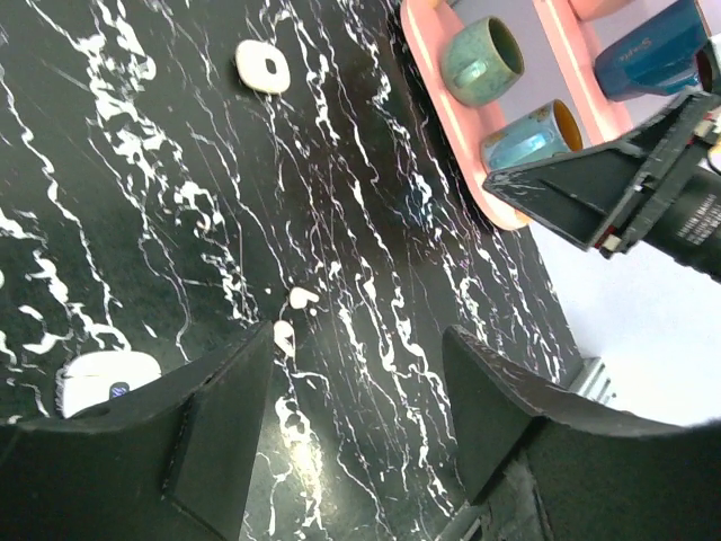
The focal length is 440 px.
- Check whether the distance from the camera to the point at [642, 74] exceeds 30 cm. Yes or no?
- yes
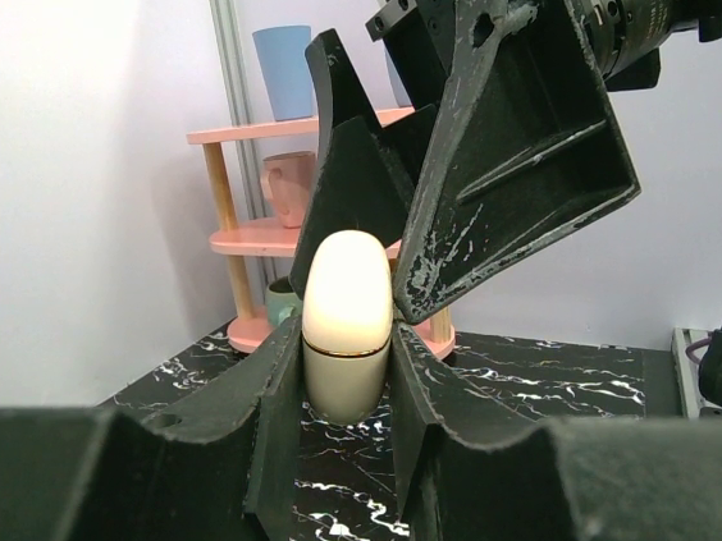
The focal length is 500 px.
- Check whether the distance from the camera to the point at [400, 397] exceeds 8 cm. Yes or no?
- yes
